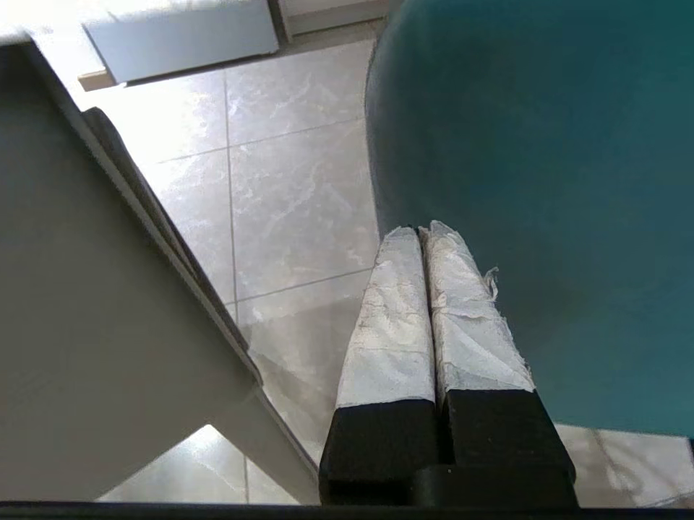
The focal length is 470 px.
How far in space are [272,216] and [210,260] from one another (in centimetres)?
20.0

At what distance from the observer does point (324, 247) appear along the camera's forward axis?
3.866 ft

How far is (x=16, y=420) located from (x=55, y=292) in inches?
3.26

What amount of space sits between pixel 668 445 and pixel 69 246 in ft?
3.073

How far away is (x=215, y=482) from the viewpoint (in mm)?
829

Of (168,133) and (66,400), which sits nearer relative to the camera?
(66,400)

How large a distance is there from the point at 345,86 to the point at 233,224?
0.696m

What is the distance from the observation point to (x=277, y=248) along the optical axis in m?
1.193

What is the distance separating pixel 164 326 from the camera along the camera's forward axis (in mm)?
266

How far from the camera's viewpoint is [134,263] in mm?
230

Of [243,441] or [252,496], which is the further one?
[252,496]

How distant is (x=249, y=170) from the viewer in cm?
140.9

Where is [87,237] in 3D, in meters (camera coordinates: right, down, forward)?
(-0.110, -0.010, 0.207)

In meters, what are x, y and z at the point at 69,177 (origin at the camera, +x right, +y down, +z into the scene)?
(-0.107, -0.032, 0.189)

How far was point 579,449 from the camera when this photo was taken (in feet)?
2.569

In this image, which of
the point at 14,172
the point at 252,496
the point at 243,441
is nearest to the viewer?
the point at 14,172

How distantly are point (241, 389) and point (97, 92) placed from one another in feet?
6.014

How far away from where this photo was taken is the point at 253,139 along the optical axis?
1.506 meters

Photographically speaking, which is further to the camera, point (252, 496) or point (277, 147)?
point (277, 147)

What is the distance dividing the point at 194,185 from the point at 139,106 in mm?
538

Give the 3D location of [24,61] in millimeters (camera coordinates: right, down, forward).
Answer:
(-104, -65, 159)

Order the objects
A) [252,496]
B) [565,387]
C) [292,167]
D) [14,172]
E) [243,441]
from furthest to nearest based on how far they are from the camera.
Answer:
[292,167] → [252,496] → [243,441] → [565,387] → [14,172]

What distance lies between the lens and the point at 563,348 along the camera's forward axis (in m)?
0.221
